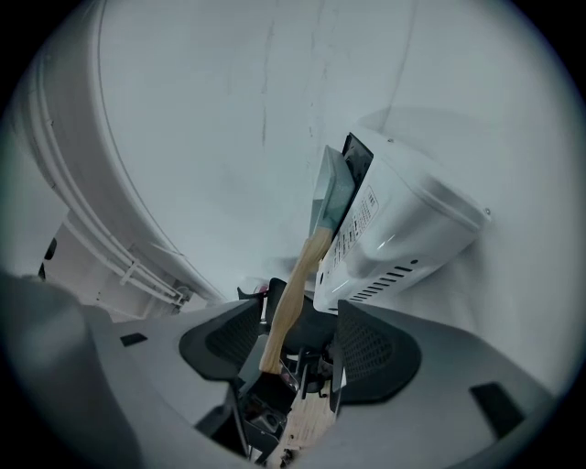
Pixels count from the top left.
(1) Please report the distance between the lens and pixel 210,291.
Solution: 2.792 meters.
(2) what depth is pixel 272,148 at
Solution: 0.373 meters.
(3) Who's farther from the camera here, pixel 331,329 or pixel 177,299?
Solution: Pixel 177,299.
